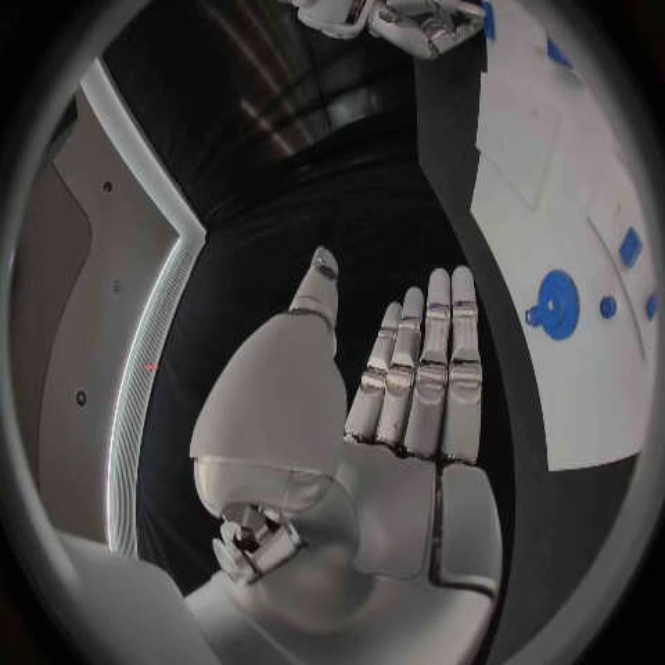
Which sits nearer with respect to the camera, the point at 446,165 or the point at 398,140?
the point at 446,165

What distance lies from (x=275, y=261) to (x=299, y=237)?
0.177 m

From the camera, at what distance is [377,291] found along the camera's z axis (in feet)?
2.443

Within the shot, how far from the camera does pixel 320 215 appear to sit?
1.024 meters

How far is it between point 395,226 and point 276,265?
64.7 cm

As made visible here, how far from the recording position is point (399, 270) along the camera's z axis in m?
0.749

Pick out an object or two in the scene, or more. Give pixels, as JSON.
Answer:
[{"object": "board", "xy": [525, 154]}]

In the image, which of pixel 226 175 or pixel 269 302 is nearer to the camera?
pixel 269 302

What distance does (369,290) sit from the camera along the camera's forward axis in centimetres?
75.8

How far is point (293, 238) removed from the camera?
101.5cm

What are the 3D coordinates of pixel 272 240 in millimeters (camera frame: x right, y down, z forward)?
(-386, -458, 1071)

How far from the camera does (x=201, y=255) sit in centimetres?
136.2

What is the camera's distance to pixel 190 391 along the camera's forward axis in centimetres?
84.3

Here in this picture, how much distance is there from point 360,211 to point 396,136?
551mm

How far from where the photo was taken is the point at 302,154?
42.32 inches

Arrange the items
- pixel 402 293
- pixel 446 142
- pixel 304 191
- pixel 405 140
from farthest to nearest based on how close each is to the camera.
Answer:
1. pixel 304 191
2. pixel 405 140
3. pixel 402 293
4. pixel 446 142

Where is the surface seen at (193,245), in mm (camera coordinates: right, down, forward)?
(-1288, -633, 1354)

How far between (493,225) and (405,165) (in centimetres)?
111.9
